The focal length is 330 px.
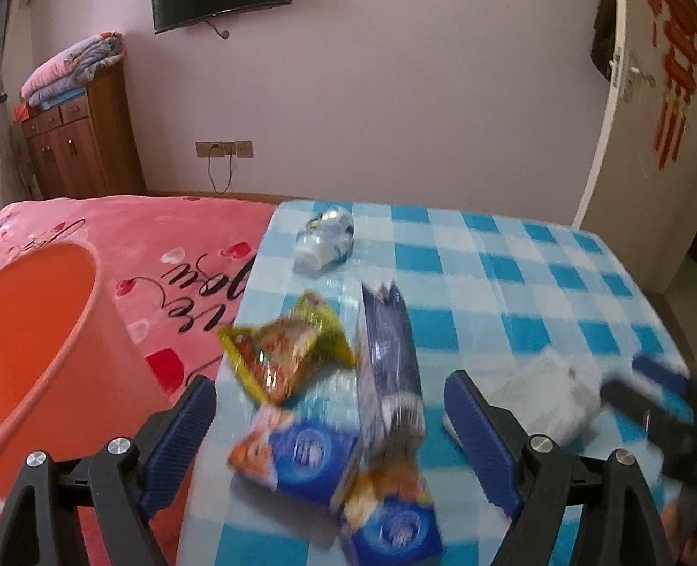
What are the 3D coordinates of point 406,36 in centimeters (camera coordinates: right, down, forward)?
(24.9, -99.9, 104.0)

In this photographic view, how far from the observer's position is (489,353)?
0.283 m

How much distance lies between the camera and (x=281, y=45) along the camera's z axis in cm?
114.1

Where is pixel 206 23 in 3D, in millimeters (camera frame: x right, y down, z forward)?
(-641, -1234, 1077)

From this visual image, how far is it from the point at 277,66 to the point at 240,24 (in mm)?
293

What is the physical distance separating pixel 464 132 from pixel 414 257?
1.169 metres

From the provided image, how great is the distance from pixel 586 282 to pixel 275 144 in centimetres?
145.6

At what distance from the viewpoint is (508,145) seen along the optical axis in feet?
4.124

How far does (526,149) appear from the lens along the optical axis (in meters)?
1.244

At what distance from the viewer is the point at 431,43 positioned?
3.415 ft

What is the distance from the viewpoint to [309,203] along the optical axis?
1.554 ft

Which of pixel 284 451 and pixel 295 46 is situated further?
pixel 295 46

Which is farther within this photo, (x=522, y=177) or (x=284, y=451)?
(x=522, y=177)

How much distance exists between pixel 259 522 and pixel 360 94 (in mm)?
1459

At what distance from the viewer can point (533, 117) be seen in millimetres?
1142

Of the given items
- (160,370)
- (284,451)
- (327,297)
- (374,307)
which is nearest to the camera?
(284,451)

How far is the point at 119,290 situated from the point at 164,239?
15.0cm

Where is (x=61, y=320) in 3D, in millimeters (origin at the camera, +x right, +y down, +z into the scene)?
(-260, 33, 212)

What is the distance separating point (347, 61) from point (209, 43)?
68.1 cm

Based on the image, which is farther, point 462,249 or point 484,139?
point 484,139

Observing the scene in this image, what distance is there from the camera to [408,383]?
0.598 ft

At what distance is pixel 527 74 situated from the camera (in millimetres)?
1020

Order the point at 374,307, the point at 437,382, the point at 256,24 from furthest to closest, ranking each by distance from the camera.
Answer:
the point at 256,24 > the point at 437,382 > the point at 374,307
